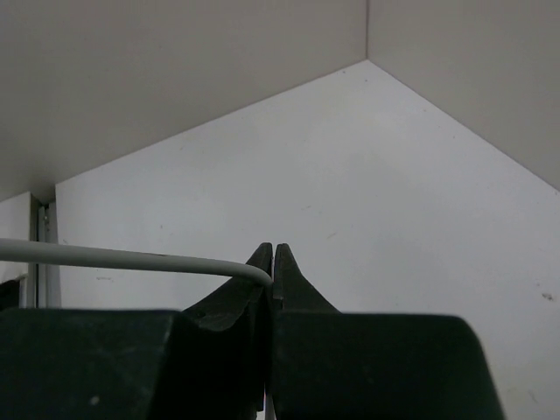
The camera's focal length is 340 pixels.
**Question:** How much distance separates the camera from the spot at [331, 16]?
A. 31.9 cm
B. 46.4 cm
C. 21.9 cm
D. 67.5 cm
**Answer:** D

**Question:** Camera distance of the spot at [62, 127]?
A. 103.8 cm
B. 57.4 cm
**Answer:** B

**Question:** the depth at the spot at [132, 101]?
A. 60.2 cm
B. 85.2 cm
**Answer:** A

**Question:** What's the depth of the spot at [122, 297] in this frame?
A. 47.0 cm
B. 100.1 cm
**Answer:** A

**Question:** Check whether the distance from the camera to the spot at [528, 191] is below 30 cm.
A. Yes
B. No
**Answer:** B

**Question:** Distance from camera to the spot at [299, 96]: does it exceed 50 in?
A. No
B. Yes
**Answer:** A

